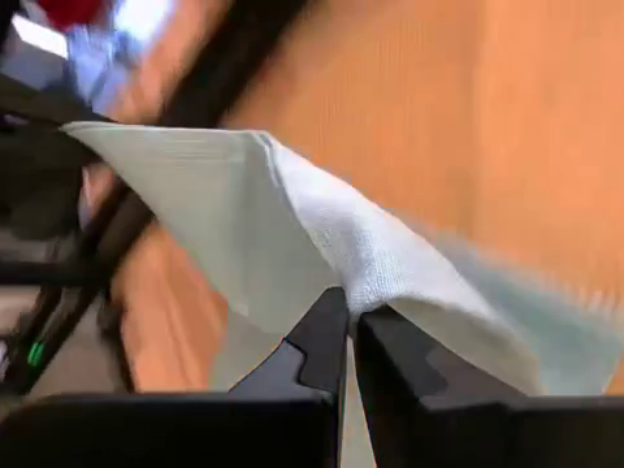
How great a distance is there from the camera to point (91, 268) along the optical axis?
47.2 cm

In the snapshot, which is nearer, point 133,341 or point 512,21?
point 512,21

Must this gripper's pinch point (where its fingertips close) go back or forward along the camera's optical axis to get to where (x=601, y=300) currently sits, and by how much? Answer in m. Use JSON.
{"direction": "forward", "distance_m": 0.077}

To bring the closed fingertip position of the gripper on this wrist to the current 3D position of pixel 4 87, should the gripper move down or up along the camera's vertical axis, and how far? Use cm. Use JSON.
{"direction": "up", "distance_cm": 7.5}

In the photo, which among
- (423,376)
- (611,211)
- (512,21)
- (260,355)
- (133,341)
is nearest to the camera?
(423,376)

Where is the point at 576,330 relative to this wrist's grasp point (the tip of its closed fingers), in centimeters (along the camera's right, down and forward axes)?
(11.0, 2.5, 8.0)

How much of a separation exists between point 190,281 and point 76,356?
229mm

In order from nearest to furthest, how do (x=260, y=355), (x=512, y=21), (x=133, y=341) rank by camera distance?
(x=512, y=21), (x=260, y=355), (x=133, y=341)

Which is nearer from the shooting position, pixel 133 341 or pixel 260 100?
pixel 260 100

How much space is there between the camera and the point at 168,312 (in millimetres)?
401

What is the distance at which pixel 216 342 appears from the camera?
35.1 cm

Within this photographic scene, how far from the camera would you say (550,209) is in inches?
8.06

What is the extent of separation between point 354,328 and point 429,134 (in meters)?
0.191

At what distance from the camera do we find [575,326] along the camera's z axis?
0.624 ft

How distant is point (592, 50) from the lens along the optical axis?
7.99 inches

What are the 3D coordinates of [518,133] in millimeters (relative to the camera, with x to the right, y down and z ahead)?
(108, -53, 219)

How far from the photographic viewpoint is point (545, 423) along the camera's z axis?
0.112ft

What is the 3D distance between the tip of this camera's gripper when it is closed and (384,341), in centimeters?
3.5

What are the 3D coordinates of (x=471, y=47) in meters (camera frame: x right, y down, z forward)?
(0.092, -0.108, 0.242)

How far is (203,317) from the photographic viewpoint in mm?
366

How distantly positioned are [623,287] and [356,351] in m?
0.156

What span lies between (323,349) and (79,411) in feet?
0.141

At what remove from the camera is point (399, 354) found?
0.228 feet

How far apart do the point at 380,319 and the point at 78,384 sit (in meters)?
0.515

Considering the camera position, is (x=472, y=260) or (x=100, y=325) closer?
(x=472, y=260)

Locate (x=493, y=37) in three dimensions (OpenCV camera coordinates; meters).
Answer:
(0.102, -0.111, 0.235)

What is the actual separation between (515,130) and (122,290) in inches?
16.39
